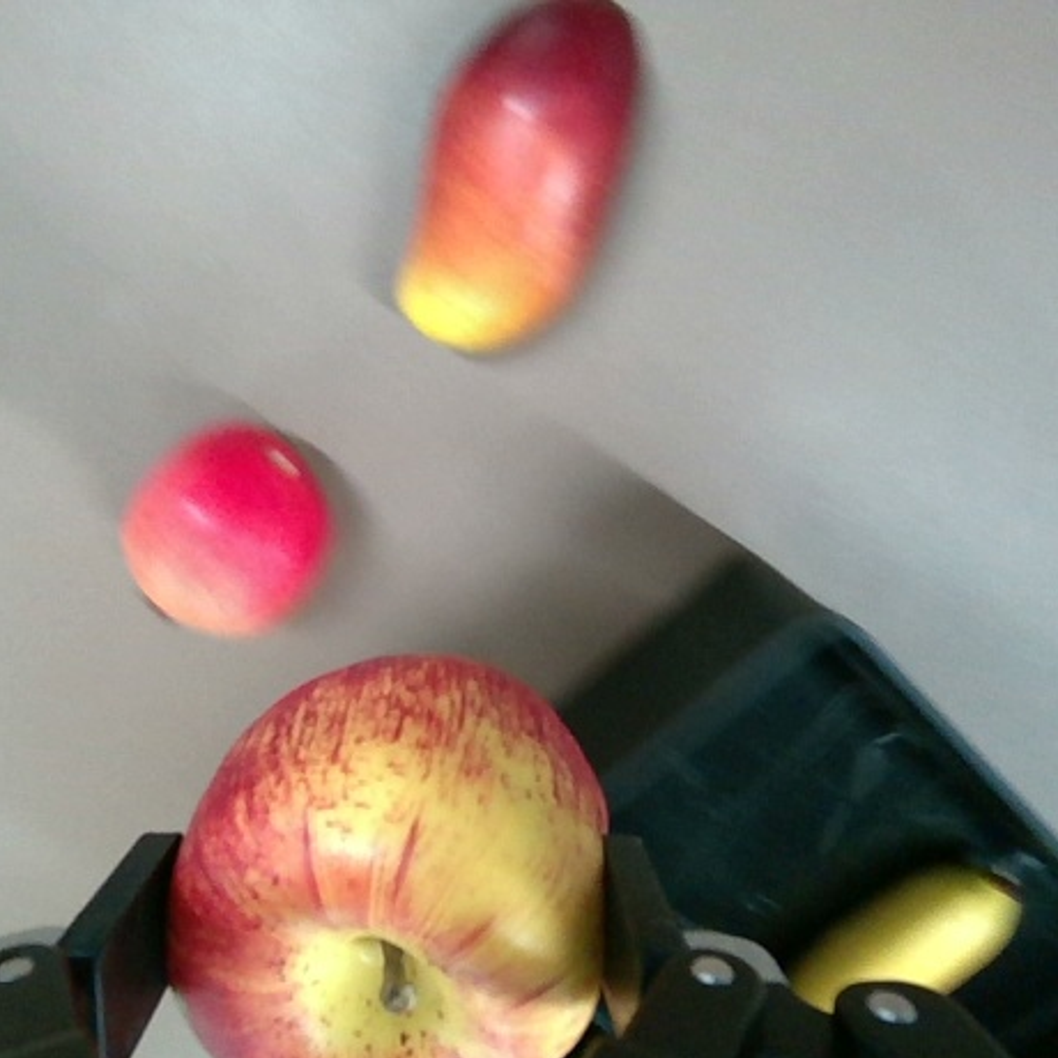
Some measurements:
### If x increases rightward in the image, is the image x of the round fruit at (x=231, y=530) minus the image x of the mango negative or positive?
negative

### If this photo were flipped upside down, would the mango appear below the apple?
yes

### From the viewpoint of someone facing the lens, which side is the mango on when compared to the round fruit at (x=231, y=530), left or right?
left

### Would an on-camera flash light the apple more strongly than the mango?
yes

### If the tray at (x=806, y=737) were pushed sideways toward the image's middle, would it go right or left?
left

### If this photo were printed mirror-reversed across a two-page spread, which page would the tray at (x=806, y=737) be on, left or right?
left

